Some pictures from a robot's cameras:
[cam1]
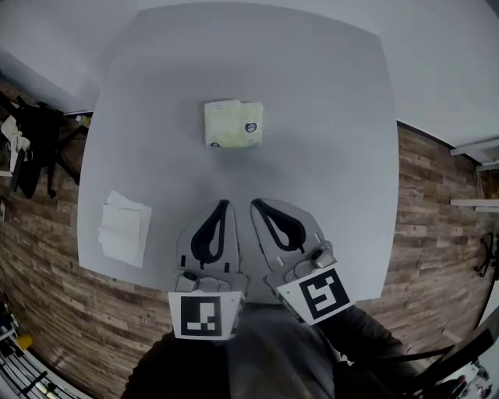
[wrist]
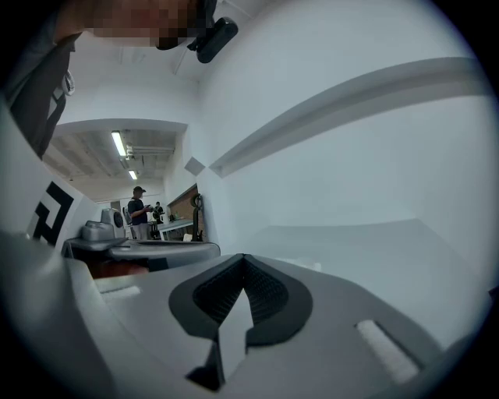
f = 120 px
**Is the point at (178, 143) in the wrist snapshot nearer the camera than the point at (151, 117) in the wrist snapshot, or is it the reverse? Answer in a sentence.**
The point at (178, 143) in the wrist snapshot and the point at (151, 117) in the wrist snapshot differ in depth, and the closer of them is the point at (151, 117) in the wrist snapshot.

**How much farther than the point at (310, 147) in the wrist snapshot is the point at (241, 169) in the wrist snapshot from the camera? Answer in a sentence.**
The depth gap between the point at (310, 147) in the wrist snapshot and the farther point at (241, 169) in the wrist snapshot is 20.1 in.

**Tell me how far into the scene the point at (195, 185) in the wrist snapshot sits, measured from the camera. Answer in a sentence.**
From the lens, the point at (195, 185) in the wrist snapshot is about 78.8 in away.

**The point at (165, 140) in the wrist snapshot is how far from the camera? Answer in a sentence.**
In camera coordinates, the point at (165, 140) in the wrist snapshot has a depth of 111.6 in.

